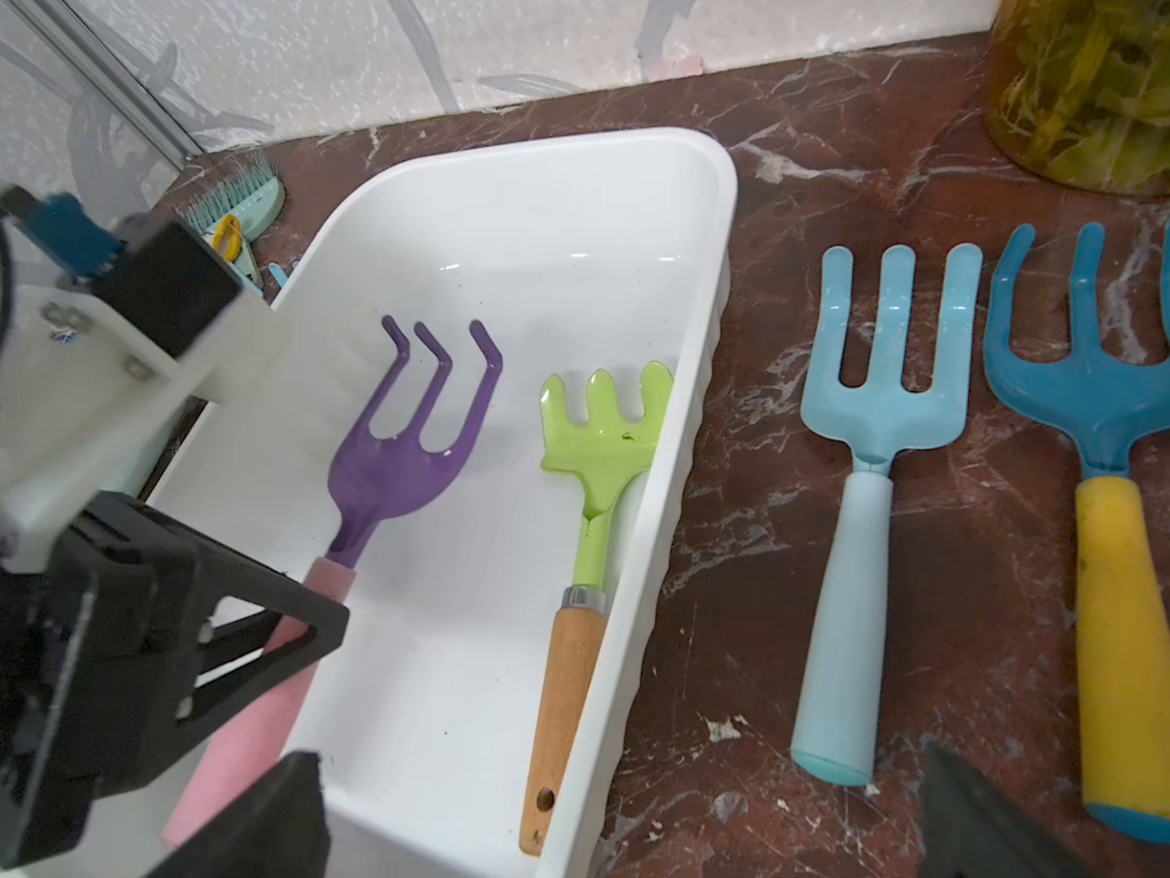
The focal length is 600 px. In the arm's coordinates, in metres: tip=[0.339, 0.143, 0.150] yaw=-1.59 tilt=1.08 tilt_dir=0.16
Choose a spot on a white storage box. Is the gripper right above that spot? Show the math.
White storage box: at (703, 313)
Spot straight below the gripper: (754, 825)
Offset right in the image ≈ 0.011 m, ignoring height (the point only appears left of the landing spot because of the viewpoint)
Offset up in the image ≈ 0.153 m
Image right, in the arm's axes = (cos(yaw), sin(yaw)) = (cos(-1.59), sin(-1.59)) = (-0.019, -1.000)
Image up, in the arm's axes = (-sin(yaw), cos(yaw)) = (1.000, -0.019)
Move = offset right · image right + offset up · image up = 0.011 · (-0.019, -1.000) + 0.153 · (1.000, -0.019) = (0.153, -0.014) m
Target = tip + move = (0.339, 0.143) + (0.153, -0.014) = (0.492, 0.129) m
Distance to move = √(0.153² + (-0.014)²) = 0.154 m
Lined up (within 0.02 m)? 0.154 ≥ 0.02, so no
